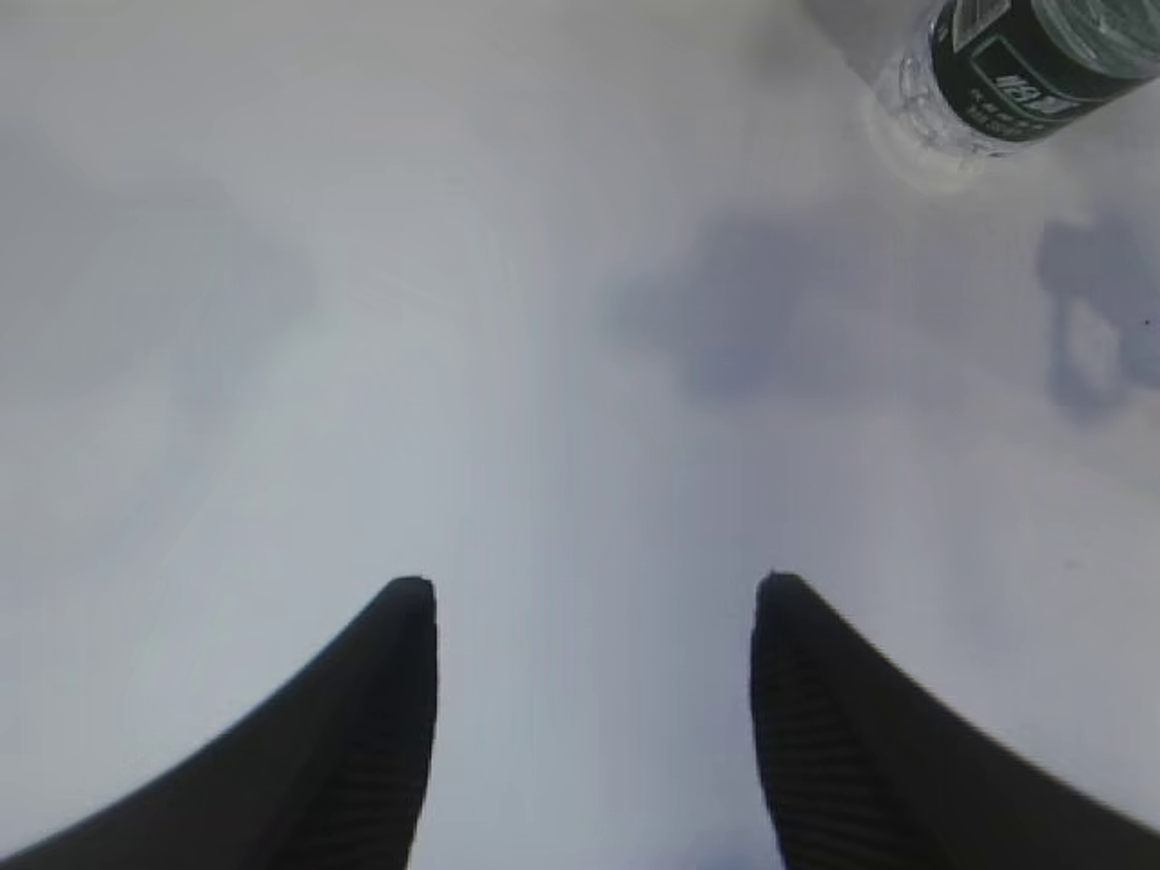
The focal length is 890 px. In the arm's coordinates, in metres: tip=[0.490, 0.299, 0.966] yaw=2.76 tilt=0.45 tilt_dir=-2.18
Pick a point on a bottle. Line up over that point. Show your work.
Bottle: at (997, 73)
Where the gripper would land: (529, 531)
Offset right in the image ≈ 0.137 m
Offset up in the image ≈ 0.143 m
Image right, in the arm's axes = (cos(yaw), sin(yaw)) = (cos(2.76), sin(2.76)) = (-0.928, 0.372)
Image up, in the arm's axes = (-sin(yaw), cos(yaw)) = (-0.372, -0.928)
Move = offset right × image right + offset up × image up = 0.137 × (-0.928, 0.372) + 0.143 × (-0.372, -0.928) = (-0.180, -0.082) m
New position = tip + move = (0.490, 0.299) + (-0.180, -0.082) = (0.310, 0.217) m
Distance to move = √((-0.180)² + (-0.082)²) = 0.198 m
Already lined up (within 0.02 m)? 0.198 ≥ 0.02, so no
